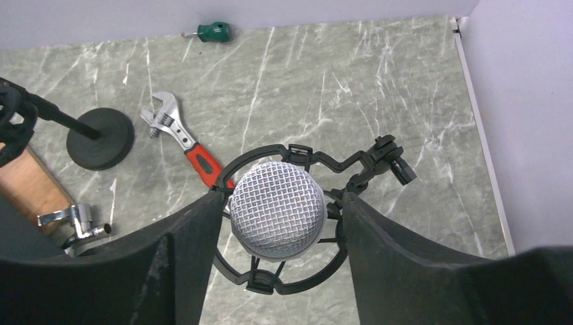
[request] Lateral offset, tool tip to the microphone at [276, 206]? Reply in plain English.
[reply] Estimate: 1 mm to the left.
